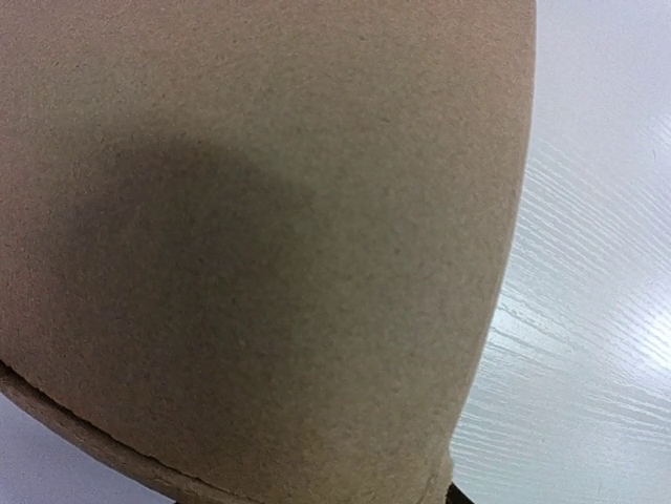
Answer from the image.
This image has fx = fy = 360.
The spot at pixel column 194, row 48 has a depth from the camera of 121 mm.
The depth at the spot at pixel column 171, row 226 is 111 mm.
From the viewpoint of this photo, the spot at pixel column 91, row 46 is 121 mm away.
The direct distance between the spot at pixel column 435, row 420 and the spot at pixel column 171, row 226 works out to 108 mm.
Looking through the camera, the spot at pixel column 435, row 420 is about 103 mm away.
